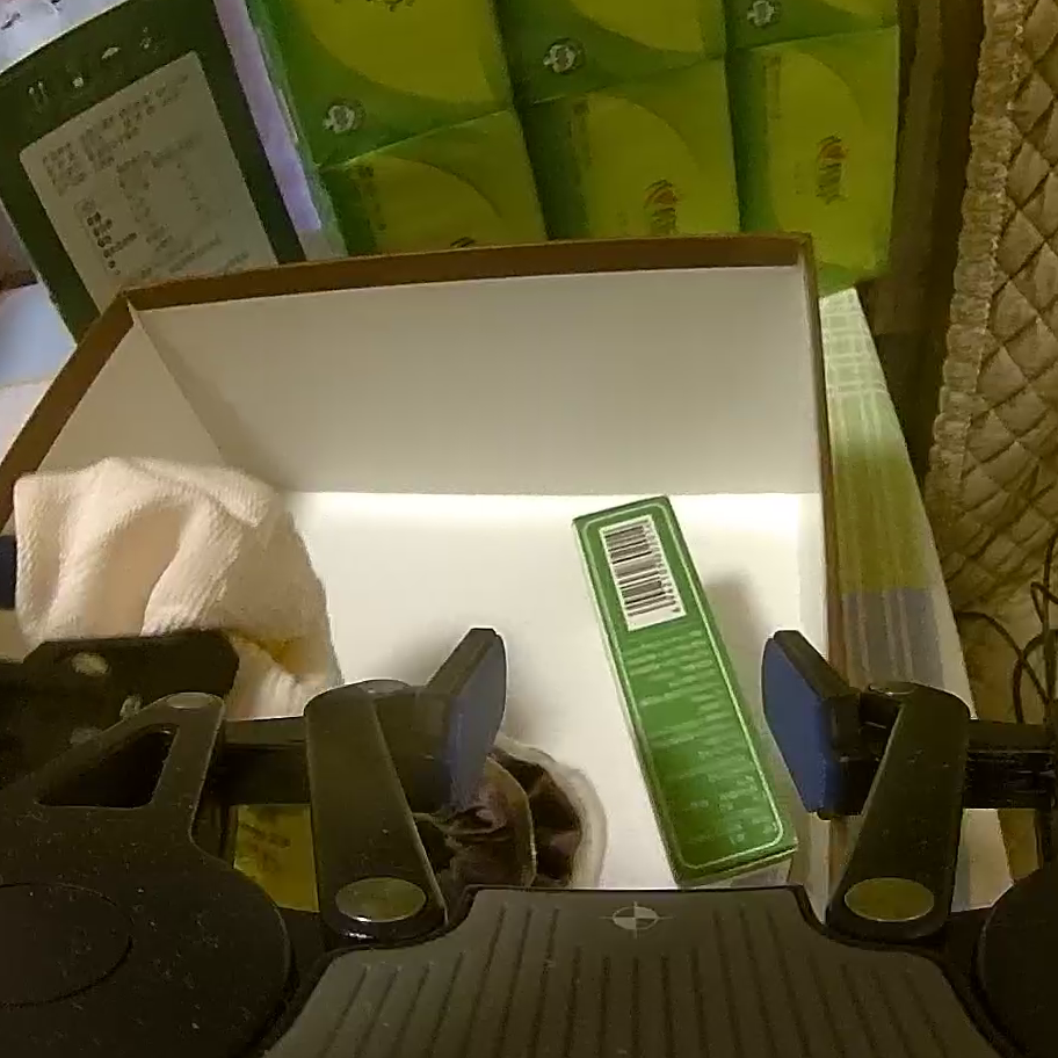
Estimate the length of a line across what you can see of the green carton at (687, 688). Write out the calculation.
Real span ≈ 3.0 cm
Endpoints: (624, 708), (734, 675)
Span in pixels = √((734 - 624)² + (708 - 675)²) = 115 px
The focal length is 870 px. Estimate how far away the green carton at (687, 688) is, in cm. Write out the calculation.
Distance = focal length · real span / span in pixels = 870 · 3.0 / 115 = 22.7 cm
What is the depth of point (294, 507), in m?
0.35
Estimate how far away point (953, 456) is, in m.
0.52
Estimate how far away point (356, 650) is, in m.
0.30
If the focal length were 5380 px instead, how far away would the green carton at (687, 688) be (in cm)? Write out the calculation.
Distance = focal length · real span / span in pixels = 5380 · 3.0 / 115 = 140.3 cm
